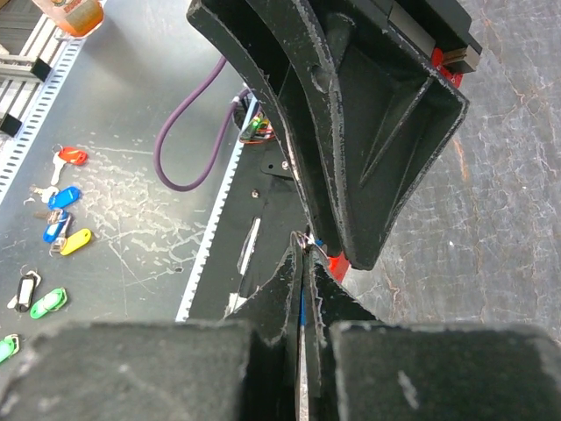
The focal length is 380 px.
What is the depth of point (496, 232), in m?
0.417
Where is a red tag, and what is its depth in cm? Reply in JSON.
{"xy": [70, 153], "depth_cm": 55.6}
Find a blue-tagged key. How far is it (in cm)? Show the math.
Pixel: (65, 197)
Edges: (48, 207), (79, 190)
Span in the image = sqrt((79 - 48)^2 + (207 - 190)^2) = 35 px
True span ≈ 4.9 cm
Depth = focal length * true span / span in the image = 380 * 4.9 / 35 = 53.2 cm
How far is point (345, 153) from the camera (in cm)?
14.3
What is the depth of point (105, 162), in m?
0.545
